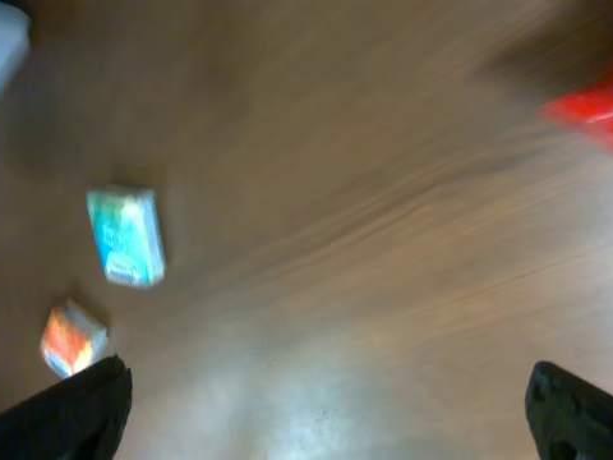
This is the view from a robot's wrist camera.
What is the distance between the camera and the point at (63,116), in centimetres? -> That's 36.7 cm.
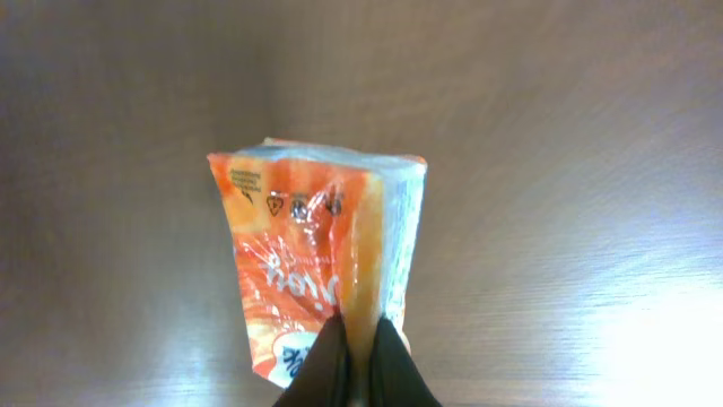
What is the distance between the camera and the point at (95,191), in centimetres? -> That's 21.8 cm.
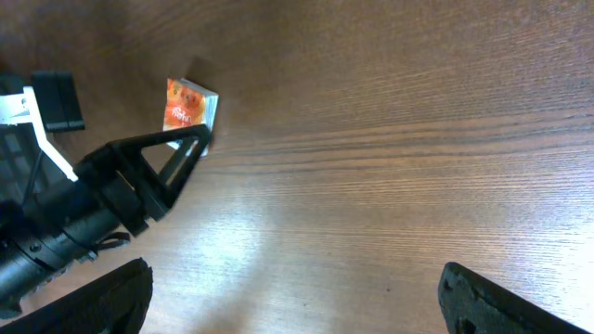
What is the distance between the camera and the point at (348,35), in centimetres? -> That's 24.8 cm.
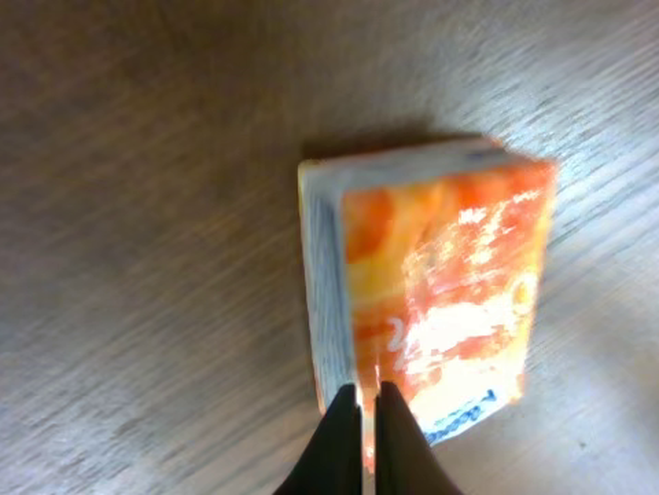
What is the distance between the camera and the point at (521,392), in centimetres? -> That's 15.7 cm.
